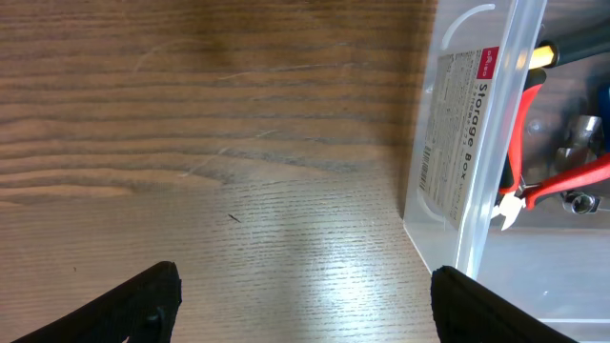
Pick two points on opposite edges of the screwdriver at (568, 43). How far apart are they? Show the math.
Real size ≈ 1.7 cm
Endpoints: (566, 34), (574, 60)
Size in pixels = √((574 − 566)² + (60 − 34)²) = 27 px
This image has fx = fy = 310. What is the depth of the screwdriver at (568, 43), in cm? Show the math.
Depth = focal length × real size ÷ size in pixels = 310 × 1.7 ÷ 27 = 19.5 cm
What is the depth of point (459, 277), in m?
0.082
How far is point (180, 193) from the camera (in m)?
0.211
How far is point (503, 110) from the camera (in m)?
0.109
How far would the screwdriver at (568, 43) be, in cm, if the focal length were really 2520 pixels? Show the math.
Depth = focal length × real size ÷ size in pixels = 2520 × 1.7 ÷ 27 = 158.7 cm
